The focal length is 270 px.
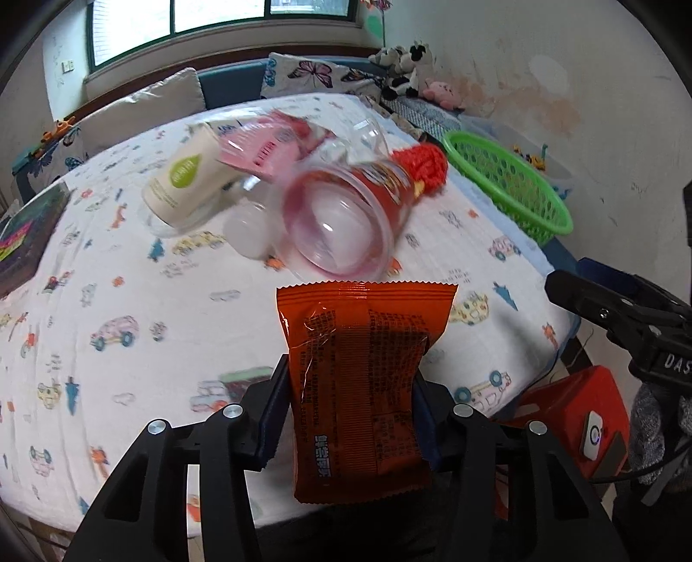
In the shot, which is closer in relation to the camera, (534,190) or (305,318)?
(305,318)

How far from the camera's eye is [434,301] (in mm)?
112

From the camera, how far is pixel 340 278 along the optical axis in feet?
0.62

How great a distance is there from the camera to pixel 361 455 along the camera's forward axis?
0.09m

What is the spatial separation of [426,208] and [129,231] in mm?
323

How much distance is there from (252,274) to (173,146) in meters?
0.35

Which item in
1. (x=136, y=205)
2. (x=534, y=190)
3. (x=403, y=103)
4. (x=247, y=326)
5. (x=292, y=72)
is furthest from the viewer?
(x=403, y=103)

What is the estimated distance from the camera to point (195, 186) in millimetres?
183

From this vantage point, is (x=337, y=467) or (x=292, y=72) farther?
(x=292, y=72)

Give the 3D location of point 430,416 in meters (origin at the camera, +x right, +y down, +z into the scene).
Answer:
(0.027, 0.039, 0.075)

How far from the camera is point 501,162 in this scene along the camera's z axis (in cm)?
43.1

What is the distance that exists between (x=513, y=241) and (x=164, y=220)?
35.0 cm

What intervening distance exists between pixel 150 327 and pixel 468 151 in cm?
56.0

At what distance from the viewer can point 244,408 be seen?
75 millimetres

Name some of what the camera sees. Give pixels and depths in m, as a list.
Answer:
- red printed sleeve (346,216): 0.160 m
- pink plastic packet (264,151): 0.164 m
- red knitted ball (423,165): 0.252 m
- flat orange foil snack wrapper (363,388): 0.097 m

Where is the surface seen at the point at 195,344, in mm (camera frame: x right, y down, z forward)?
(-101, 34, 157)

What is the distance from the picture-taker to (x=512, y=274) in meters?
0.22

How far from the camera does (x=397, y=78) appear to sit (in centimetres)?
104.9
